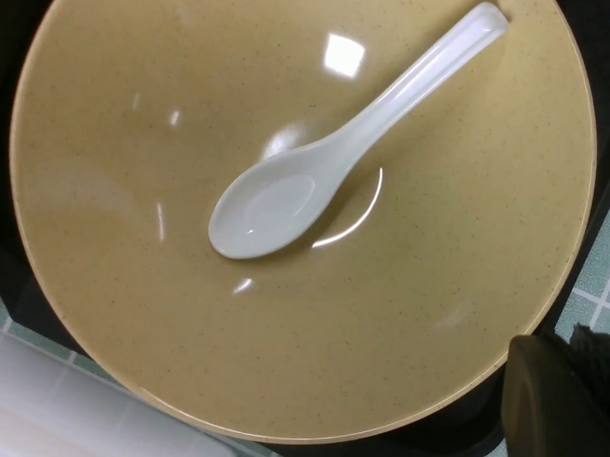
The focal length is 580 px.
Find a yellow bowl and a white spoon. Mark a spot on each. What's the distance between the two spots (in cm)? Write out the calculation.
Yellow bowl: pixel (118, 187), depth ≈ 26.1 cm
White spoon: pixel (337, 150), depth ≈ 26.8 cm
Offset across the image ≈ 10.0 cm
Depth offset = 26.8 - 26.1 = 0.7 cm
Distance = √(offset across the image² + depth offset²) = √(10.0² + 0.7²) = 10.0 cm
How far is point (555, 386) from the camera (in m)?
0.094
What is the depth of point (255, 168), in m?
0.278
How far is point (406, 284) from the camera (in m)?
0.263
